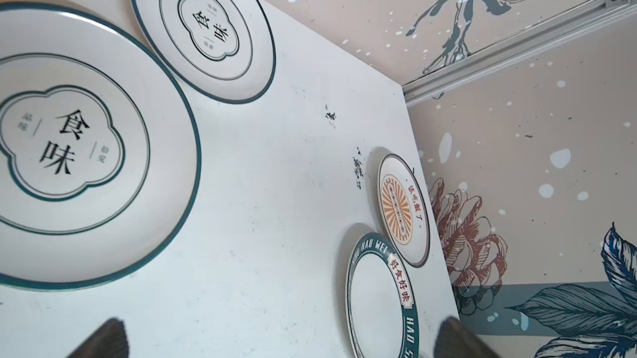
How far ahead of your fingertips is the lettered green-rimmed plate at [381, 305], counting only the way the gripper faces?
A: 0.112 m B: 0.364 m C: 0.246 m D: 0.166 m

C

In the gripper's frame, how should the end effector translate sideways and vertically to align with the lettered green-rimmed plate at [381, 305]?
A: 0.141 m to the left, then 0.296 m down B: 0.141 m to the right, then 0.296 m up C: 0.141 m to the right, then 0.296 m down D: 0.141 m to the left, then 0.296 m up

C

